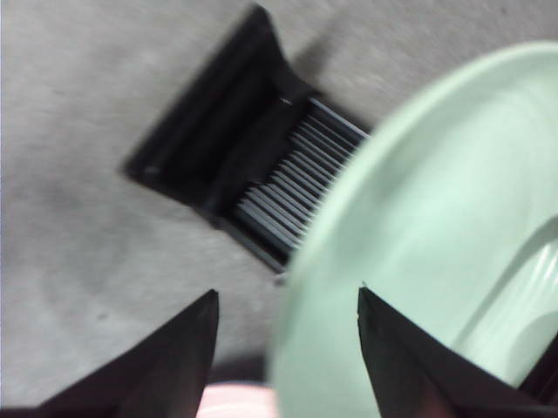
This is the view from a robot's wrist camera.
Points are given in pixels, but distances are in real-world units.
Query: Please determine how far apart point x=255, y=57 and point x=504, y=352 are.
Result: 21.2cm
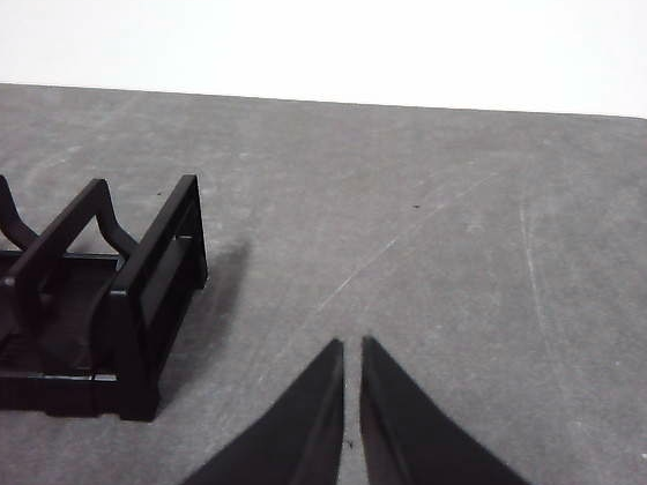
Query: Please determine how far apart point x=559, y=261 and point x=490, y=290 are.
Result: 7.4cm
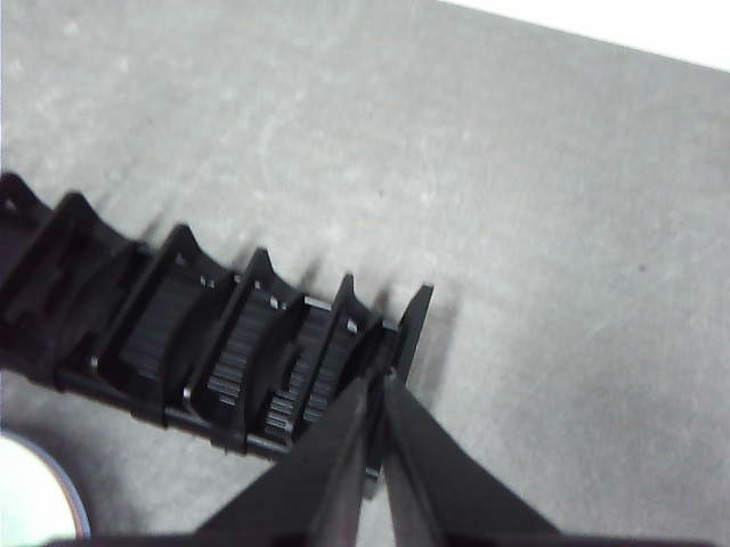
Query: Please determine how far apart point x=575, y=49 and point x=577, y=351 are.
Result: 35.8cm
